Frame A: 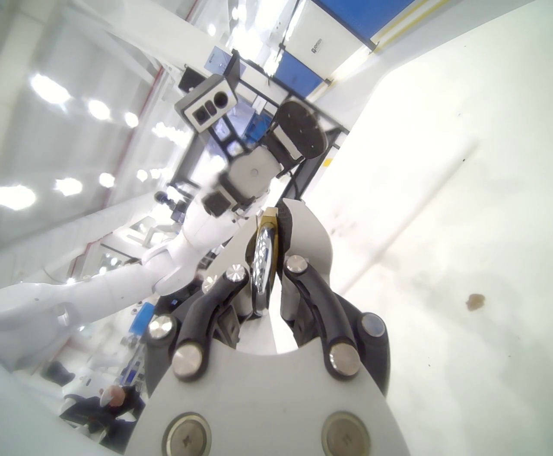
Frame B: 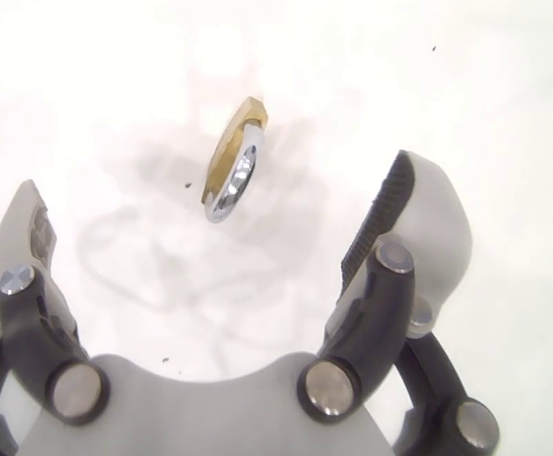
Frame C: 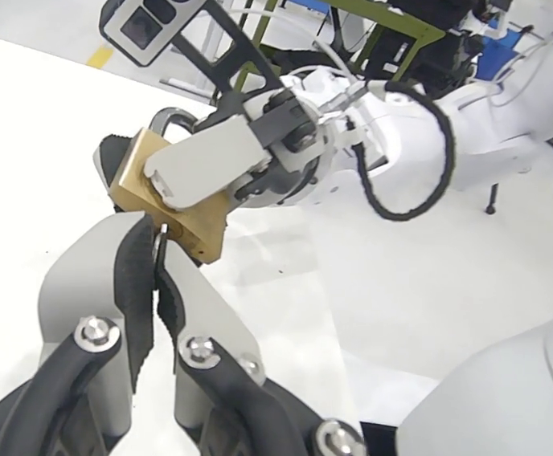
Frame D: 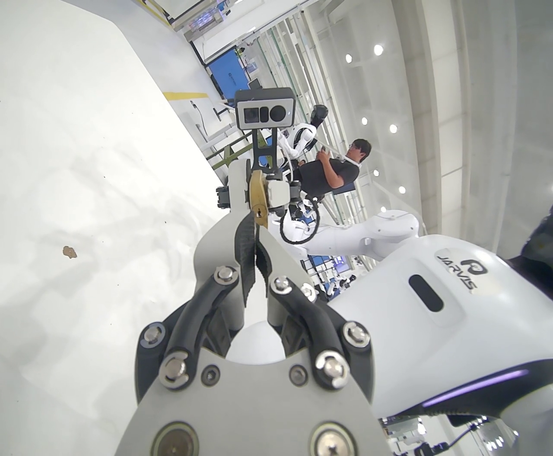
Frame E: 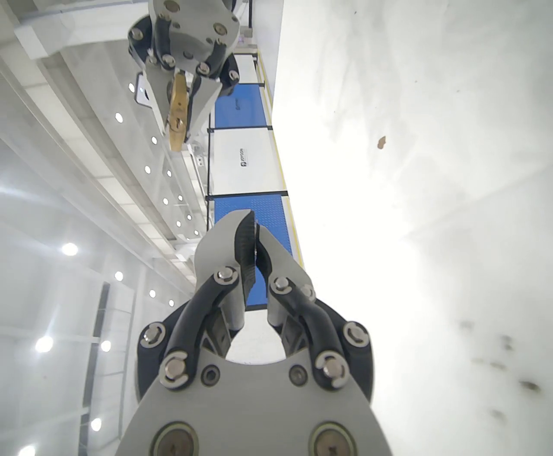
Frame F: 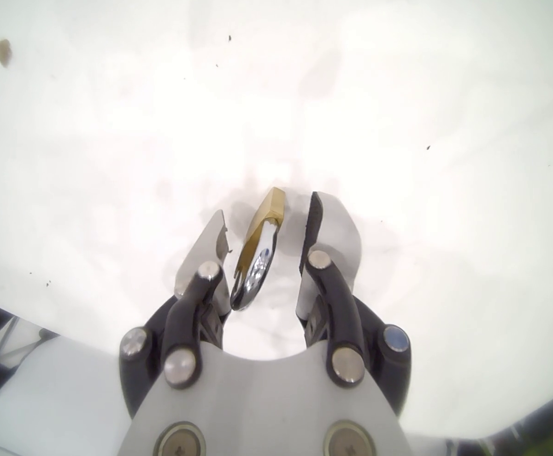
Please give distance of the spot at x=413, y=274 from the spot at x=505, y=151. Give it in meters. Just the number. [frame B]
0.13

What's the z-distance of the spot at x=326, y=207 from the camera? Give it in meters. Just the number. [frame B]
0.19

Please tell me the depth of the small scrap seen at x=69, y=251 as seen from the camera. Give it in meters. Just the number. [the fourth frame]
0.20

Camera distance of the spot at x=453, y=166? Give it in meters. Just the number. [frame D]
3.59

